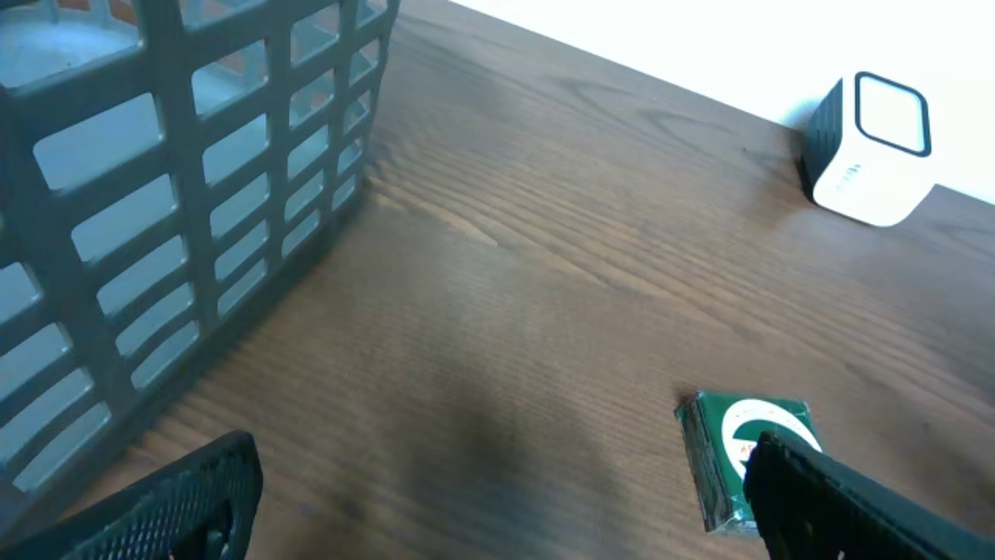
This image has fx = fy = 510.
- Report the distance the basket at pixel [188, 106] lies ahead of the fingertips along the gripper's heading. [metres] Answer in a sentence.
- The remaining forward travel before the fingers are even with the basket is 0.054 meters.
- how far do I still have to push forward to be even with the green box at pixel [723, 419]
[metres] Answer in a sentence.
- Along the gripper's pointing direction, the green box lies ahead of the fingertips by 0.121 meters.
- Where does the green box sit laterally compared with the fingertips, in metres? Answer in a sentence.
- To line the gripper up with the green box, it needs to move 0.109 meters right.
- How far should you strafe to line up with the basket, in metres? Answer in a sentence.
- The off-center distance of the basket from the gripper centerline is 0.074 meters left.
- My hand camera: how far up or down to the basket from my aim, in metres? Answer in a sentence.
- Viewed through the wrist-mounted camera, the basket is displaced vertically from the gripper's boresight by 0.057 meters up.
